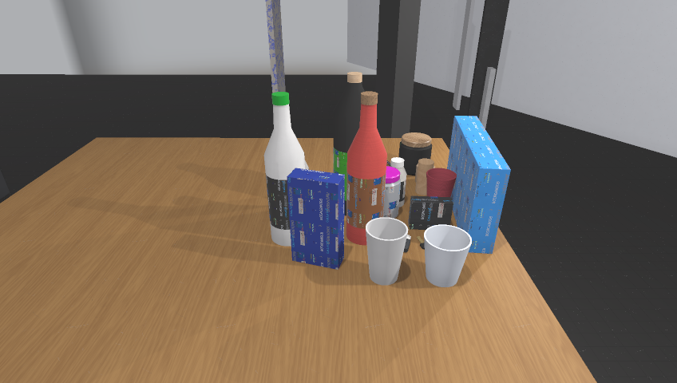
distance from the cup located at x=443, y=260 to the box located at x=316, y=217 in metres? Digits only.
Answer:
0.229
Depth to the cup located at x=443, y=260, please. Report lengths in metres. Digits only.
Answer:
0.685
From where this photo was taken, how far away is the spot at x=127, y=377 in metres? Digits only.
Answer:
0.561
